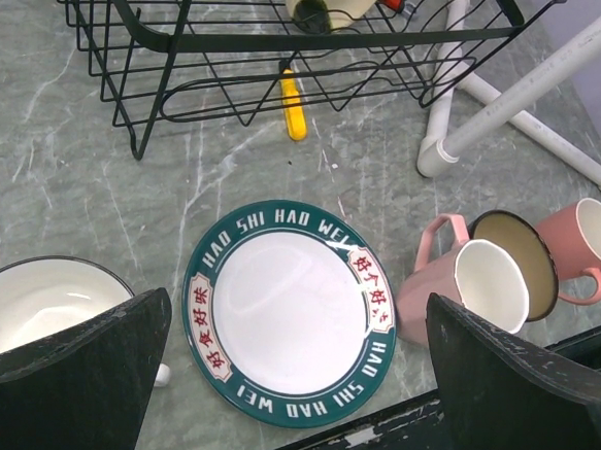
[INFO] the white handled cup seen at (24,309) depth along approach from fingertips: 2.8 in
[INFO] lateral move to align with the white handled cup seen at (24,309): left 7.3 in
